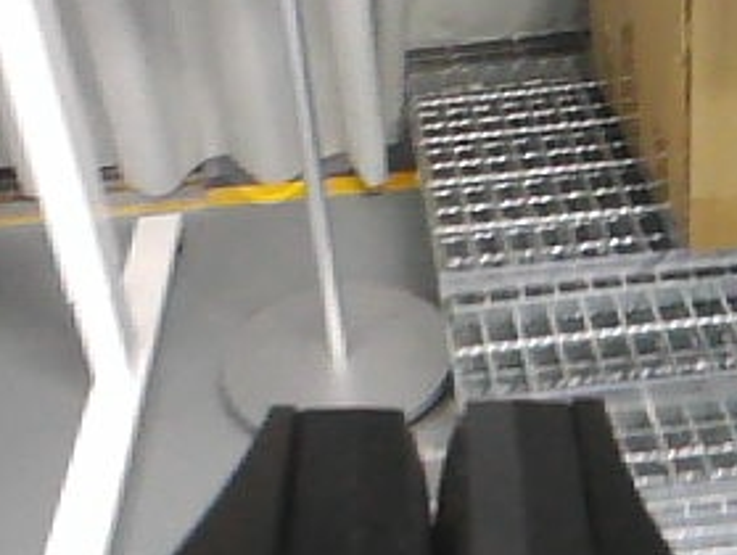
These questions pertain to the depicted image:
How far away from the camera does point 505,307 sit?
1317 millimetres

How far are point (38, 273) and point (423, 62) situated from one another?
24.16 inches

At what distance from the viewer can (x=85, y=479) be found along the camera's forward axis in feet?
4.595

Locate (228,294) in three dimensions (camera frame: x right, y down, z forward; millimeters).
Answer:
(-180, 21, 1695)

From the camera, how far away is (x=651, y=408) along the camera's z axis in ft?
4.057

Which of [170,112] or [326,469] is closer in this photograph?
[326,469]

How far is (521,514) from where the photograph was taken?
10.6 centimetres

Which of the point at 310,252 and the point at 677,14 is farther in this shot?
the point at 310,252

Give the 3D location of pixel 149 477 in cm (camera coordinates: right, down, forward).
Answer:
(-23.6, 21.3, 144.7)

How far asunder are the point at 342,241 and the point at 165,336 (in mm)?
273

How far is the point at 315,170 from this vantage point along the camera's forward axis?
1370mm

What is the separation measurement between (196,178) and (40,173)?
0.591m

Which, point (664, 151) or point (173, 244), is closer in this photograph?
point (664, 151)

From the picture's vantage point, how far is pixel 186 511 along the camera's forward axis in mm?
1389

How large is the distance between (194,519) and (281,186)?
633mm

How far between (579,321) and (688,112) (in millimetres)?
242

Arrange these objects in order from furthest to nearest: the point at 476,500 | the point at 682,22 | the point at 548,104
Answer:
the point at 548,104, the point at 682,22, the point at 476,500

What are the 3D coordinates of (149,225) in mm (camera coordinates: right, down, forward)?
(-298, -71, 1791)

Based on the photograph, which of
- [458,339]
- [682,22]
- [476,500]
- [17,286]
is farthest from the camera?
[17,286]

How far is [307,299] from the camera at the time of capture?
163.6cm

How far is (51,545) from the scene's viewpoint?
133.5cm

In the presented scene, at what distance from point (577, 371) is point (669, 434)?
106 millimetres

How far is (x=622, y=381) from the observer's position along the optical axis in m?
1.245
